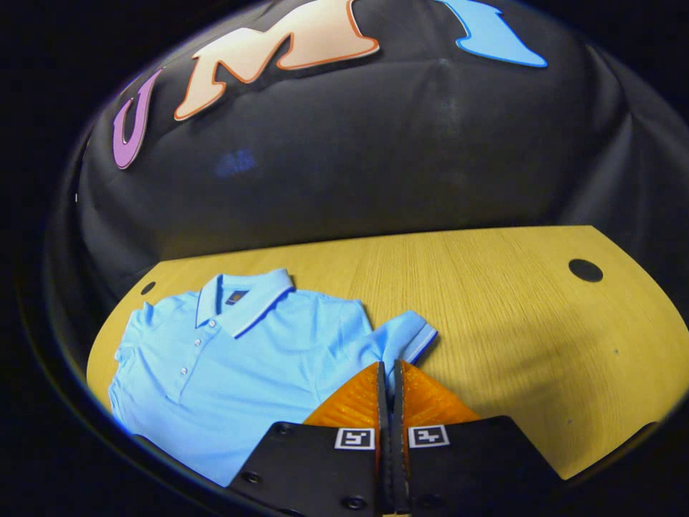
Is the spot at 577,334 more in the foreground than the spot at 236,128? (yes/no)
yes

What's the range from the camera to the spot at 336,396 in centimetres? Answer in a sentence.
From the viewpoint of this photo, the spot at 336,396 is 9.6 cm away.

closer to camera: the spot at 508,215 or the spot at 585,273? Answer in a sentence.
Between the spot at 585,273 and the spot at 508,215, the nearer to the camera turns out to be the spot at 585,273.

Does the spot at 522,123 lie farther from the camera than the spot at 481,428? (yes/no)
yes

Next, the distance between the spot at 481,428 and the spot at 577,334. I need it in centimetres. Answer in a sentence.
As the crow flies, the spot at 481,428 to the spot at 577,334 is 18.7 cm.

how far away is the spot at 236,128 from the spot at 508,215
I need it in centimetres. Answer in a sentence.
From the spot at 508,215 to the spot at 236,128 it is 49.5 cm.

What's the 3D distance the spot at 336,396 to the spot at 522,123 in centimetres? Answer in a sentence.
The vector from the spot at 336,396 to the spot at 522,123 has a length of 42.3 cm.

